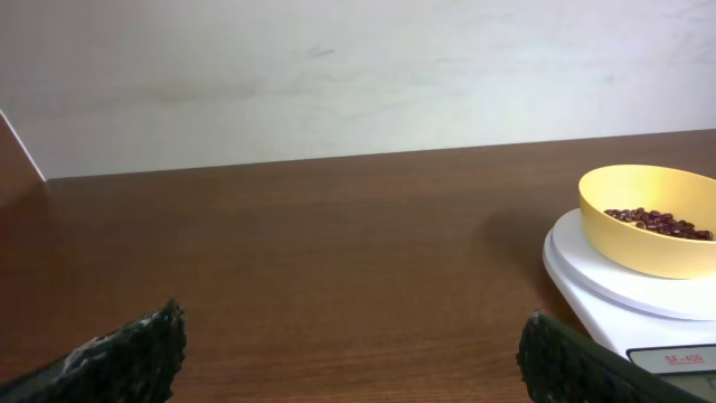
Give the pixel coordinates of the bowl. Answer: (648, 246)
